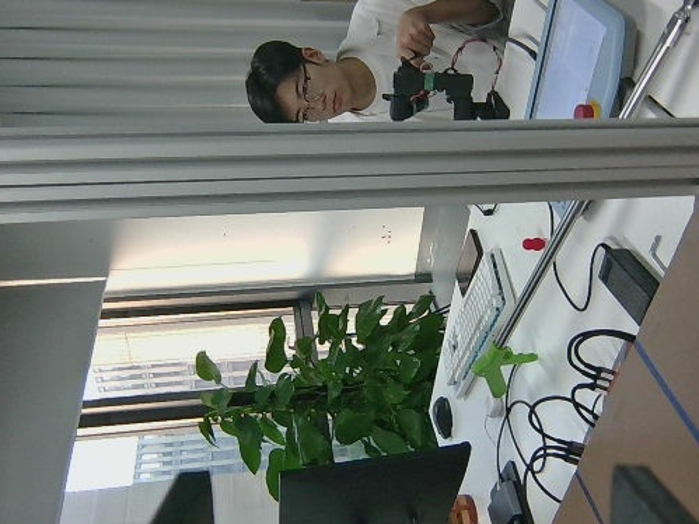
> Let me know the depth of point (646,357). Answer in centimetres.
about 67.5cm
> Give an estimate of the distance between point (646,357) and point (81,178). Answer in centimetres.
about 56.4cm
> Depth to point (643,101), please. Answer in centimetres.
about 77.3cm
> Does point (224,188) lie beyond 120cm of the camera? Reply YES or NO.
NO
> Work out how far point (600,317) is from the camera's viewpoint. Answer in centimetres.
about 89.7cm
